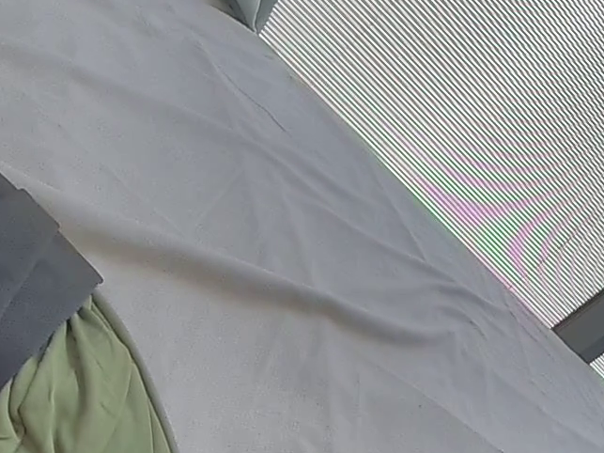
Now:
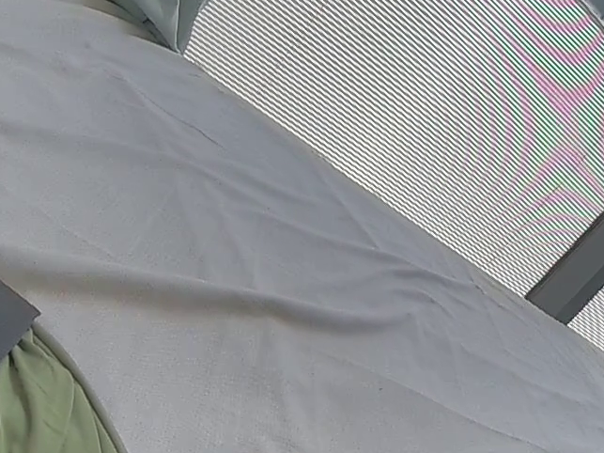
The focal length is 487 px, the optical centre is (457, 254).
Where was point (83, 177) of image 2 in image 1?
[154, 142]
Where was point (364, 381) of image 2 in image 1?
[403, 396]
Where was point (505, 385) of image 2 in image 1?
[528, 419]
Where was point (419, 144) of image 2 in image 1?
[472, 163]
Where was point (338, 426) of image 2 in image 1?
[377, 439]
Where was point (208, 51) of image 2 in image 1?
[281, 38]
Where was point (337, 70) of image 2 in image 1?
[404, 78]
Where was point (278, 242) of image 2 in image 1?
[333, 240]
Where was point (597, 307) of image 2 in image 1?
out of view
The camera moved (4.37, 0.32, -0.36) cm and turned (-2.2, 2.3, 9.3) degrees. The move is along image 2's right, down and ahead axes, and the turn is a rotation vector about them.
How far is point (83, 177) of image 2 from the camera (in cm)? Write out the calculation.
Match in image 1: (154, 142)
Lens distortion: too large to triangulate
Estimated depth ≈ 38.5 cm
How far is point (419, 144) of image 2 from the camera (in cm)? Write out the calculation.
Match in image 1: (472, 163)
Lens distortion: small
With the camera's turn undone = (472, 163) rotated by (2.2, -2.3, -9.3) degrees = (436, 144)
Disparity in x = 436 − 419 = 17 px
Pixels from centre = 436 − 457 = -21 px
Depth = (focal length × move right − pixels from centre × move ahead) / disparity = (487 × 4.37 − (-21) × (-0.36)) / 17 = (2128.19 − 7.56) / 17 = 2120.63 / 17 = 124.7 cm
